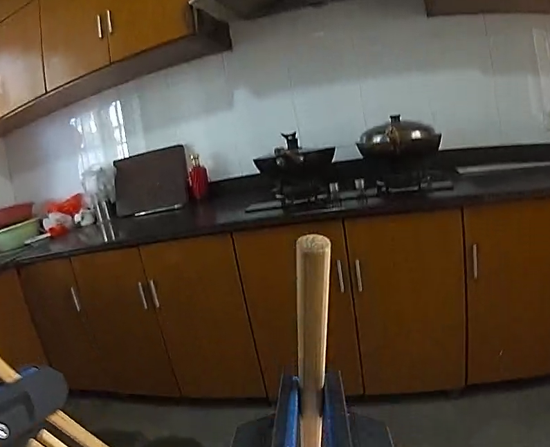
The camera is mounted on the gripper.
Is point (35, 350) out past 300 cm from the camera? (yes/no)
No
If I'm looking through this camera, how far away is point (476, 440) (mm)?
I'd estimate 1133 mm.
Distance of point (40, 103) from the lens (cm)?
Approximately 188 cm.
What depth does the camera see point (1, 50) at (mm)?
That's 1779 mm.
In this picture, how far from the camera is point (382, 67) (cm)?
About 173 cm from the camera.
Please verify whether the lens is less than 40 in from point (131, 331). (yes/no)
No
